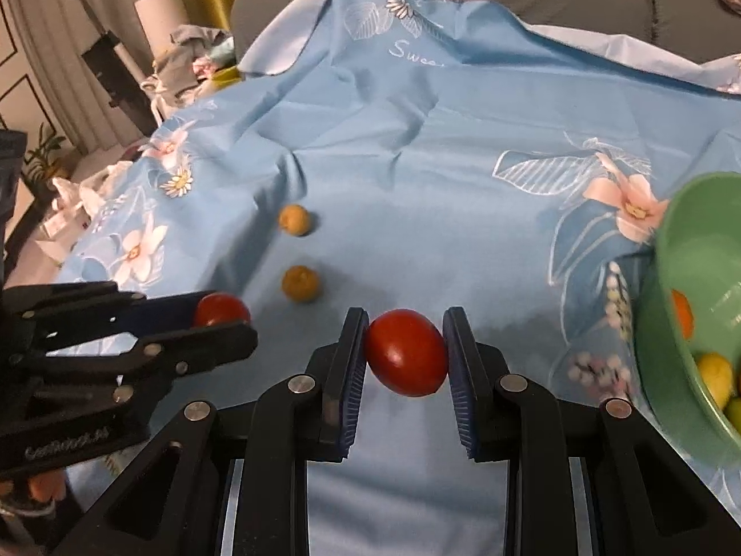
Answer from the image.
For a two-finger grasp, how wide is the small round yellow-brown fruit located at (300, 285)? About 0.027 m.
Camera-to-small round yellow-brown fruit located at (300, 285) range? About 0.233 m from the camera.
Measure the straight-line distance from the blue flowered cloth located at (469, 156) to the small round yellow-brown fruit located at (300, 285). Straight line: 0.168 m.
